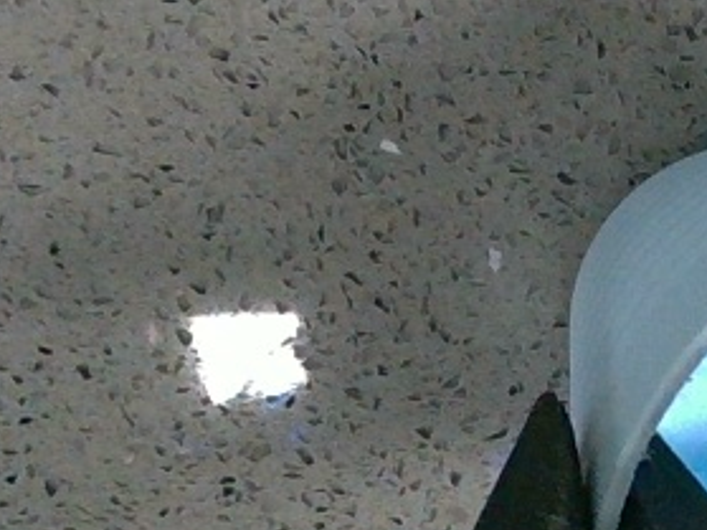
<question>Compute the depth of point (x=366, y=419) in camera coordinates. [cm] Reply in plain English.</question>
<answer>The range from the camera to point (x=366, y=419) is 17 cm.</answer>
<question>Could you estimate how far point (x=419, y=176) is from the camera? [cm] Reply in plain English.</question>
<answer>The image puts point (x=419, y=176) at a depth of 16 cm.</answer>
<question>How far would I have to move to get from point (x=234, y=41) to point (x=366, y=419) in a straight line? [cm] Reply in plain English.</question>
<answer>A straight line from point (x=234, y=41) to point (x=366, y=419) would be 6 cm long.</answer>
<question>distance from camera to point (x=31, y=105)? [cm] Reply in plain English.</question>
<answer>Point (x=31, y=105) lies at roughly 16 cm from the camera.</answer>
<question>For this image, determine the depth of point (x=26, y=87). [cm] Reply in plain English.</question>
<answer>The camera sees point (x=26, y=87) at a depth of 16 cm.</answer>
<question>need distance point (x=31, y=105) to point (x=419, y=176)
[cm] Reply in plain English.</question>
<answer>Measured point to point, point (x=31, y=105) and point (x=419, y=176) are 6 cm apart.</answer>
<question>So how far away from us is point (x=234, y=41) in this picture? [cm] Reply in plain English.</question>
<answer>The image puts point (x=234, y=41) at a depth of 16 cm.</answer>
